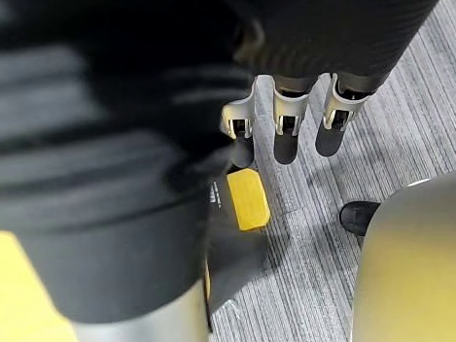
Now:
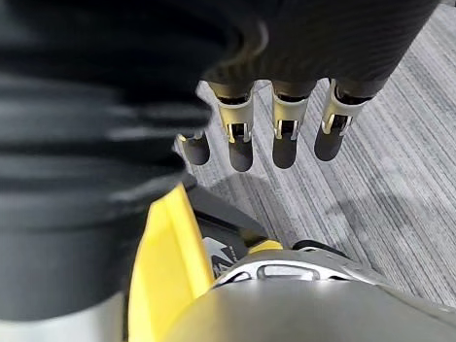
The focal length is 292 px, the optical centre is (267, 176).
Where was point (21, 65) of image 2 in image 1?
on the gripper
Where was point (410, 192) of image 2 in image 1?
[389, 130]
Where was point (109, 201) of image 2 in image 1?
on the gripper
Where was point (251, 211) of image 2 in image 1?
hidden
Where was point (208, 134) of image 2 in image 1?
hidden
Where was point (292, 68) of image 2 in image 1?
on the gripper
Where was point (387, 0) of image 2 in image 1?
on the gripper
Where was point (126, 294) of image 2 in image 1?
on the gripper
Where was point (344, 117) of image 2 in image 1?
on the gripper
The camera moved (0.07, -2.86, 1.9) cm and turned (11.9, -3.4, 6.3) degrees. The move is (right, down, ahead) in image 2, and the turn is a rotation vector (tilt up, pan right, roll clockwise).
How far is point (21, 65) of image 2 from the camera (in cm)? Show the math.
Same point in image 1: it moves with the camera, so can't triangulate
Depth by eye ≈ 3.5 cm
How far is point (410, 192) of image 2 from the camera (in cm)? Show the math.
Same point in image 1: (389, 130)
Lens distortion: small
Without the rotation = (389, 130) rotated by (-11.9, 3.4, -6.3) degrees = (405, 176)
Shift in y = 176 - 192 = -16 px
Pixels from centre = 176 - 176 = 0 px
Depth = (focal length · move down - pixels from centre · move ahead) / shift = (292 · (-2.86) - 0 · 1.9) / (-16) = (-835.12 - 0) / (-16) = -835.12 / (-16) = 52.2 cm
